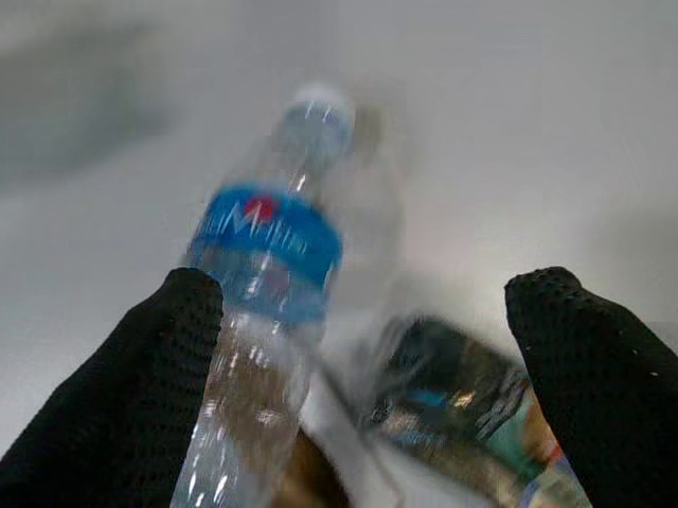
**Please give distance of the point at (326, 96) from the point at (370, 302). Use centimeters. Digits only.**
10.1

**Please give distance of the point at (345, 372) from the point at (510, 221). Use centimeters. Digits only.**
10.0

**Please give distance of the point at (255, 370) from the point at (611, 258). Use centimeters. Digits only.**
16.0

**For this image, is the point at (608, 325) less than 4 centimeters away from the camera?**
No.

